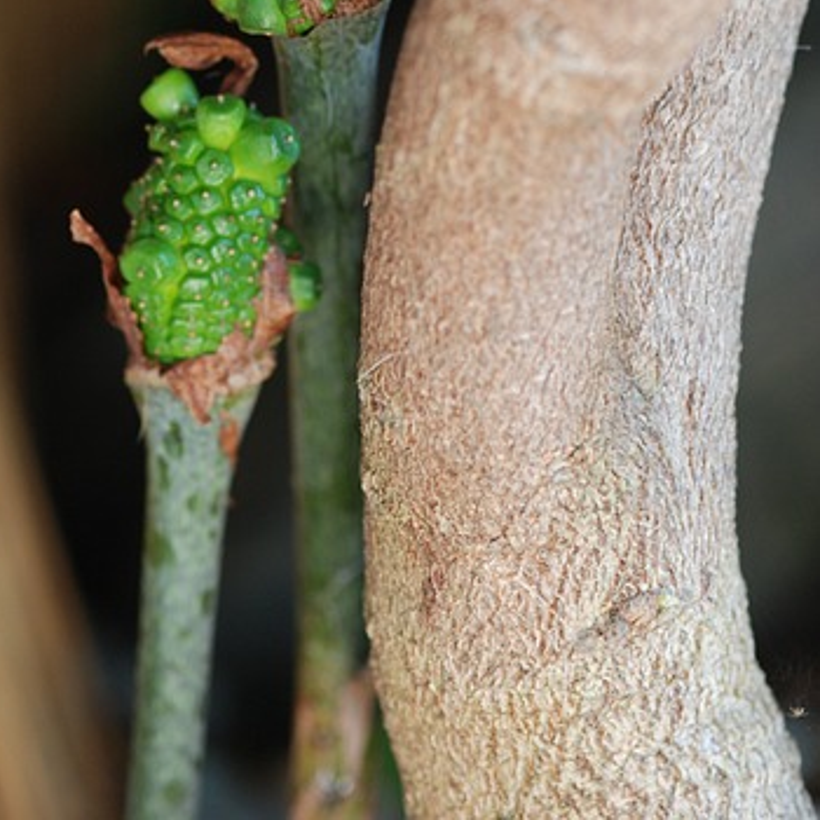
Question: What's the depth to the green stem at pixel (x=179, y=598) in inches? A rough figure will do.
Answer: 14

